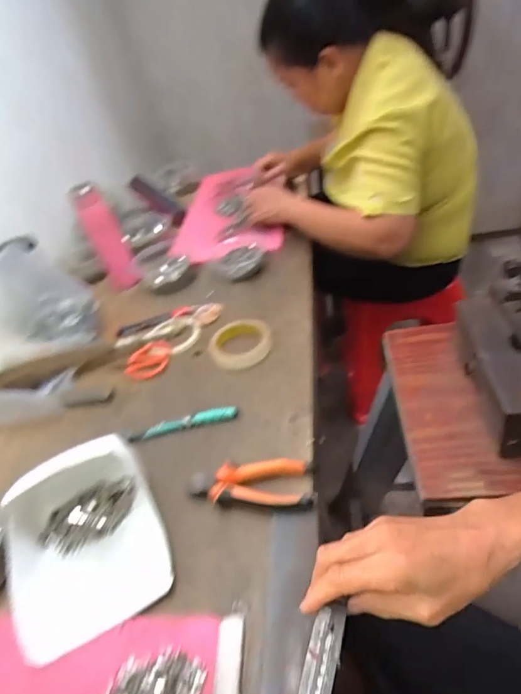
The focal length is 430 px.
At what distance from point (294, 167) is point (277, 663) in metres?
1.048

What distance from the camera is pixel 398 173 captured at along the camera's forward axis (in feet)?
2.587

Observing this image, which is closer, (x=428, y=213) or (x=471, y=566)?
(x=471, y=566)

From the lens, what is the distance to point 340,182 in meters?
0.908

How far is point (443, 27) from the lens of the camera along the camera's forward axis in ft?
4.459

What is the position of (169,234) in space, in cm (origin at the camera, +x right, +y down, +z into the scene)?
(-22.5, -27.9, 106.1)

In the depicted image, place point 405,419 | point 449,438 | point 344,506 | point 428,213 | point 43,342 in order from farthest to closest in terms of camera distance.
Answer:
point 344,506
point 428,213
point 43,342
point 405,419
point 449,438

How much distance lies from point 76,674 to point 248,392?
34.7 cm

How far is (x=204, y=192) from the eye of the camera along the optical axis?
129.5 cm

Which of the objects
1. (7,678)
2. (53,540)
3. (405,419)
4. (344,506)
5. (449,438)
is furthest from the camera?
(344,506)

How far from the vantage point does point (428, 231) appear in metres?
0.893

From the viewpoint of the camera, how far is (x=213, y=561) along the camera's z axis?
440 millimetres

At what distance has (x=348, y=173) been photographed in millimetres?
871

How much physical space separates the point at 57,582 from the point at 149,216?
831 mm

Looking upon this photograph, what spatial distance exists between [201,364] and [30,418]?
0.912 feet

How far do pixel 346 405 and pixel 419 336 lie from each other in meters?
0.724

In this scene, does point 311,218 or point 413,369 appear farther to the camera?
point 311,218

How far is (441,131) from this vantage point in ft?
2.788

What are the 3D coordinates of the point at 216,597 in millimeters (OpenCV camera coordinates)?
(-42, 242, 414)

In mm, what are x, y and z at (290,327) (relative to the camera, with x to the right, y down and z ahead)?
(51, -33, 733)

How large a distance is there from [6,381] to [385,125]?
2.624ft

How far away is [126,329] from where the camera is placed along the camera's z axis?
0.799m

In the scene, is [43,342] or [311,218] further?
[311,218]
